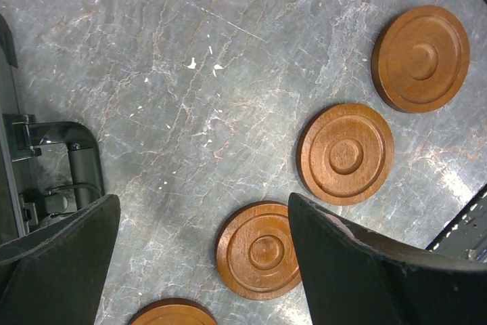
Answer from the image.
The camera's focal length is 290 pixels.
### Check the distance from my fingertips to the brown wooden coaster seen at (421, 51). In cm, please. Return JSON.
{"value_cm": 31.5}

